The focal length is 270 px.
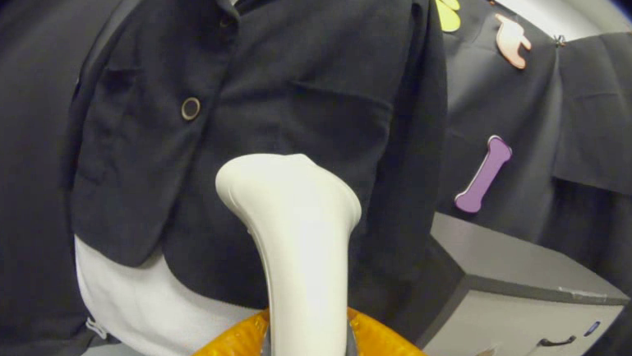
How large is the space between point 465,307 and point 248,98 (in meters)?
0.309

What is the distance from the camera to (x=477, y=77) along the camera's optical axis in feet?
2.290

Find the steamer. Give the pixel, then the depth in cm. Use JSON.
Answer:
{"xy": [298, 250], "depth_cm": 11.7}

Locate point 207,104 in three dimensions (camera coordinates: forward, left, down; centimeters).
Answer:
(23.5, 10.2, -8.4)

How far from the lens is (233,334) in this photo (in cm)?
9.7

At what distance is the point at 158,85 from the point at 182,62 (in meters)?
0.038

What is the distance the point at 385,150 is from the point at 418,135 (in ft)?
0.132

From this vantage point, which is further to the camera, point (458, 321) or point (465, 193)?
point (465, 193)

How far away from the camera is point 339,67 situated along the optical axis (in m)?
0.243

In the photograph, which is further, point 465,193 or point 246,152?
point 465,193

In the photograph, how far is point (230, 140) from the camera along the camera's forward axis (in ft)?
0.782

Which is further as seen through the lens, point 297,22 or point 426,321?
point 297,22

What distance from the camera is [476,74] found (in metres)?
0.696

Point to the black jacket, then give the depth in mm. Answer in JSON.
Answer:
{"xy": [290, 85], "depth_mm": 238}

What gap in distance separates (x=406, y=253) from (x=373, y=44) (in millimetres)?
252

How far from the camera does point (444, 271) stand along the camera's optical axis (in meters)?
0.221

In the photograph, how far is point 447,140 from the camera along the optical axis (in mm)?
718

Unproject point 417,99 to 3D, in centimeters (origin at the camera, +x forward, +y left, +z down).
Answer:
(26.3, -10.7, -9.8)

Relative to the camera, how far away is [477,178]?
0.759m
